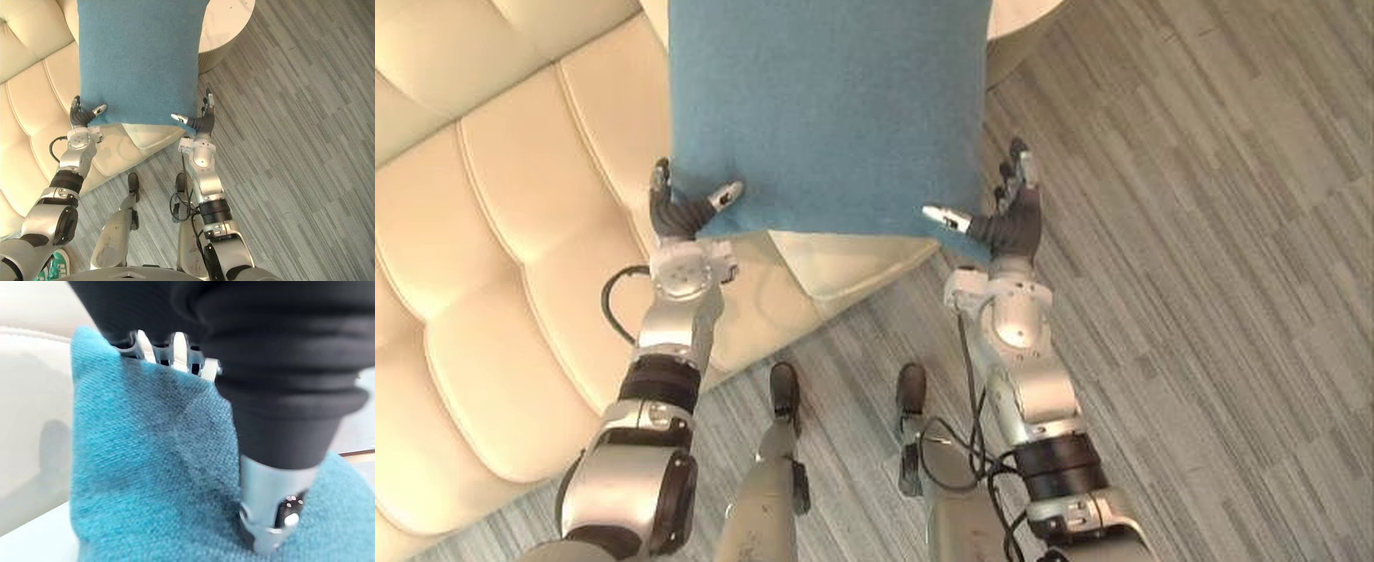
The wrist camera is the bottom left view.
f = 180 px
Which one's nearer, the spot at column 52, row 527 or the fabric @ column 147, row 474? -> the fabric @ column 147, row 474
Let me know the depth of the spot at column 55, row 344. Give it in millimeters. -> 209 mm
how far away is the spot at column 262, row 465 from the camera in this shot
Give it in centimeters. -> 6.4 cm
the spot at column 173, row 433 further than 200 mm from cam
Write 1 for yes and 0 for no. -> 0
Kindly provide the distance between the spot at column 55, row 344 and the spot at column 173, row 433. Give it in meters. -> 0.204 m
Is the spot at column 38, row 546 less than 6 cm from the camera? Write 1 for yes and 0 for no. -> 0
